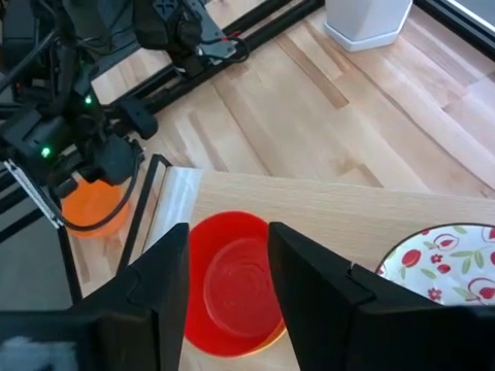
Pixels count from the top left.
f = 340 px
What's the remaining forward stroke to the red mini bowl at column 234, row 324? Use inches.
roughly 6.0in

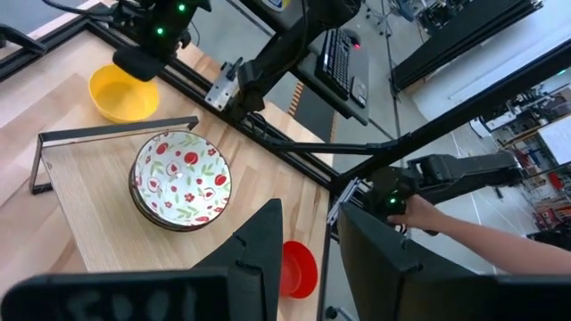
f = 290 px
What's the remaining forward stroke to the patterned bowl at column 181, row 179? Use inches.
roughly 10.2in

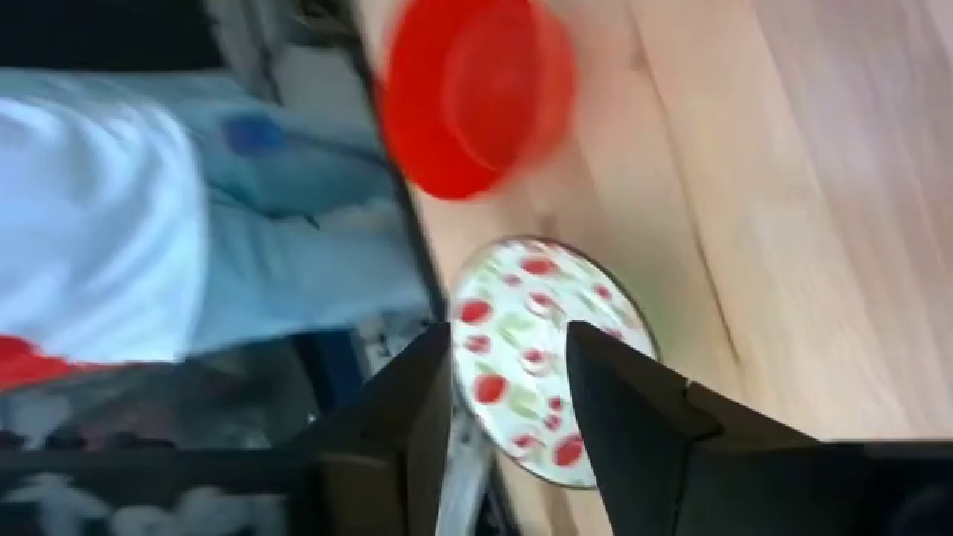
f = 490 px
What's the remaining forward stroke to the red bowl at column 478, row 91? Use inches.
roughly 8.2in

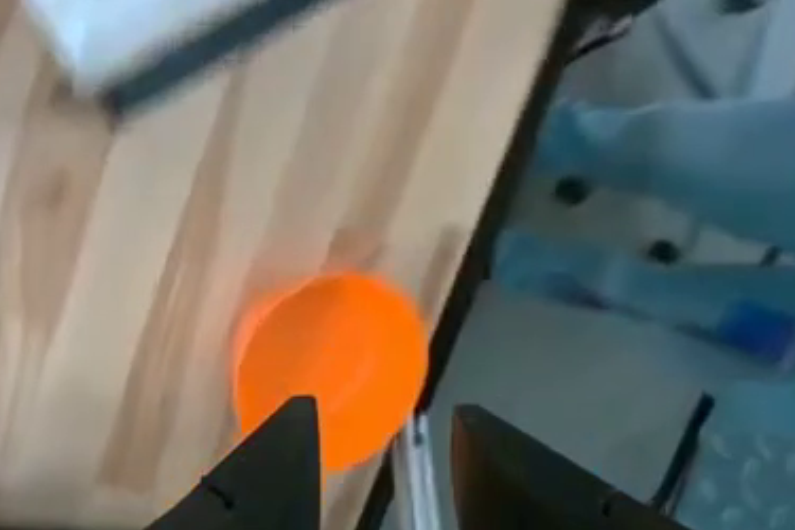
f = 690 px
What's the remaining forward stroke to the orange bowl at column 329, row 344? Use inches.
roughly 11.6in

